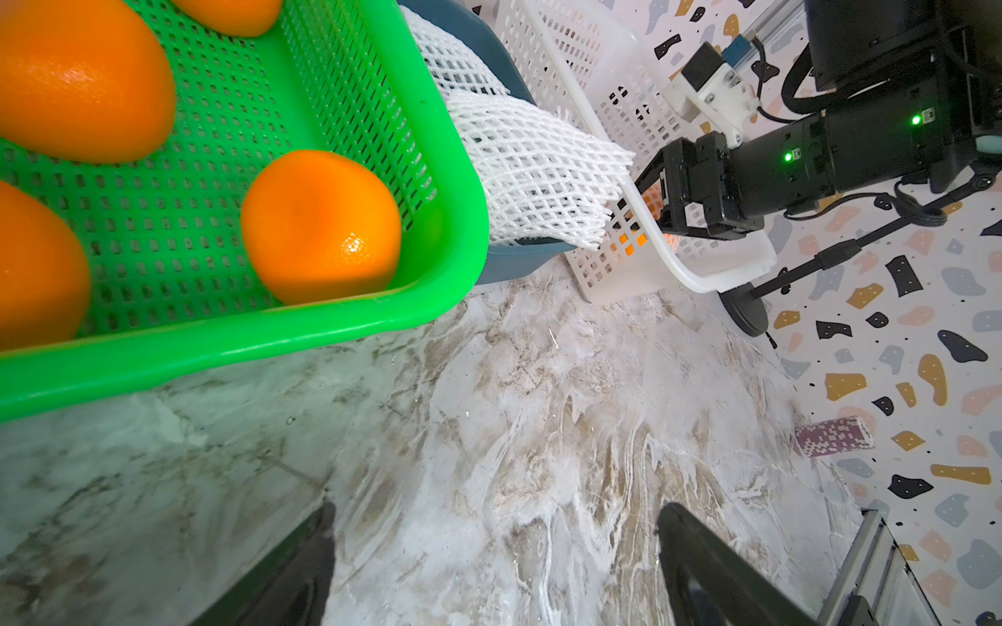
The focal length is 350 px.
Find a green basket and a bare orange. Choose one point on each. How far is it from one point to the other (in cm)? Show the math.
Green basket: at (329, 83), depth ≈ 22.2 cm
Bare orange: at (318, 216), depth ≈ 15.1 cm
Gap in the image plane ≈ 10.3 cm
Depth gap = 22.2 - 15.1 = 7.1 cm
Distance = √(gap in the image plane² + depth gap²) = √(10.3² + 7.1²) = 12.5 cm
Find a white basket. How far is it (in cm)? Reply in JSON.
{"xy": [593, 76], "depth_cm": 47.4}
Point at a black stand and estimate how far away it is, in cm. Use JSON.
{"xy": [742, 301], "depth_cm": 53.2}
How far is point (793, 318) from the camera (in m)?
0.591
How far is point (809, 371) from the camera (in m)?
0.579
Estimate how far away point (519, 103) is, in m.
0.233
